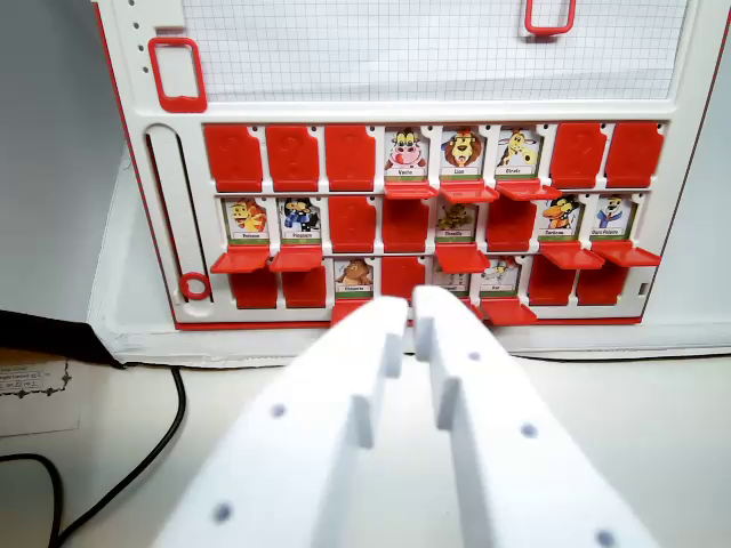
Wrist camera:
The range from the camera to the cow at pixel column 406, row 151 is 229 mm.
The distance from the camera to the lion at pixel column 462, row 151 is 229 mm.
From where the picture was taken, the white game board at pixel column 160, row 234 is about 239 mm away.
